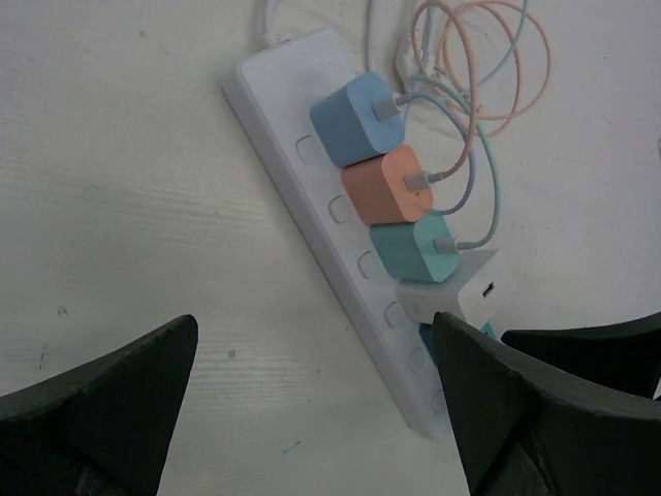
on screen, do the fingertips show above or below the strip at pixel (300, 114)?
below
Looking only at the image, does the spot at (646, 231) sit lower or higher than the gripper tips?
higher
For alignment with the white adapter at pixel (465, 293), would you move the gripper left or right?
right
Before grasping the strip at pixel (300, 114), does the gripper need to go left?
yes
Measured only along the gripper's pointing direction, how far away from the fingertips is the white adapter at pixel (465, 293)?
0.057 m
